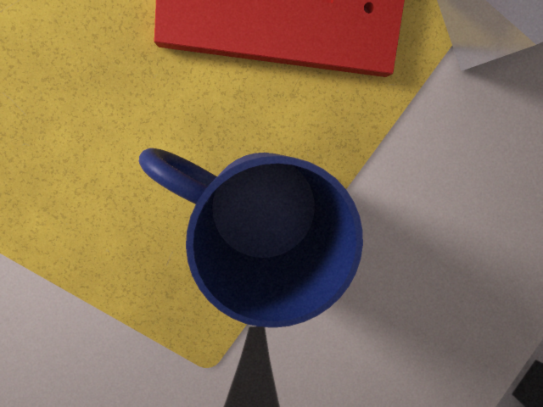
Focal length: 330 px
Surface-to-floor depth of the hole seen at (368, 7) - 0.8 centimeters
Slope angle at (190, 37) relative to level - 0°
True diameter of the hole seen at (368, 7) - 0.6 centimeters
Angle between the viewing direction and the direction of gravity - 11°
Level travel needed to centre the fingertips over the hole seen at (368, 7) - 15.5 centimeters
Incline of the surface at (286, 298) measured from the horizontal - 90°
